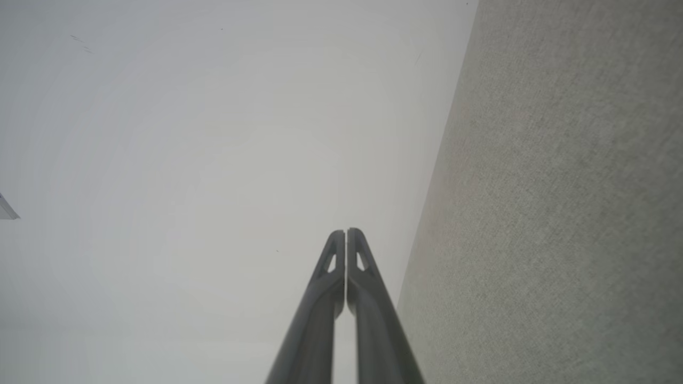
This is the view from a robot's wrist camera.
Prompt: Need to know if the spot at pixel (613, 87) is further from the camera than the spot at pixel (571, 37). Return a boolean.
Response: false

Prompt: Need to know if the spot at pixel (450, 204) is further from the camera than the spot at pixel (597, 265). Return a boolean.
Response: true

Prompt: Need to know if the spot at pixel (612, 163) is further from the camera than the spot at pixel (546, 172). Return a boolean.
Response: false

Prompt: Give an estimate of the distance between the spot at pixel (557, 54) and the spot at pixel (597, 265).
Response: 12.9 cm

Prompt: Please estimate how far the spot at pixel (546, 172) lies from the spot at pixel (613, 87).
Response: 5.9 cm

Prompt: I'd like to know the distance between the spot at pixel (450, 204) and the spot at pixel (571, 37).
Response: 20.6 cm

